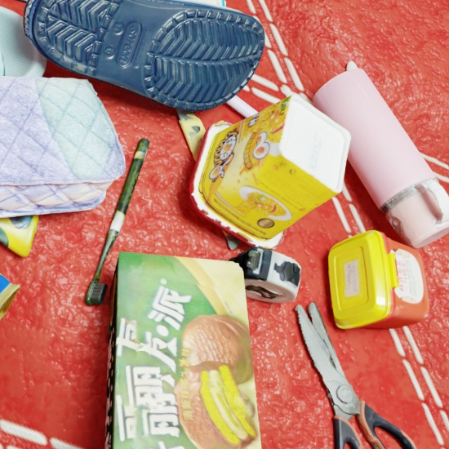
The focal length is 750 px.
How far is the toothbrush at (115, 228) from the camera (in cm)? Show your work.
Opposite edges: (147, 138), (91, 306)
Actual size parallel to the image plane ≈ 17.0 cm
Size in the image = √((147 − 91)² + (306 − 138)²) = 177 px
Distance from the camera = focal length × actual size / size in the image = 750 × 17.0 / 177 = 72.0 cm
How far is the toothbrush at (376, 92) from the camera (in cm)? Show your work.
Opposite edges: (355, 64), (373, 197)
Actual size parallel to the image plane ≈ 15.4 cm
Size in the image = √((373 − 355)² + (197 − 64)²) = 134 px
Distance from the camera = focal length × actual size / size in the image = 750 × 15.4 / 134 = 86.2 cm
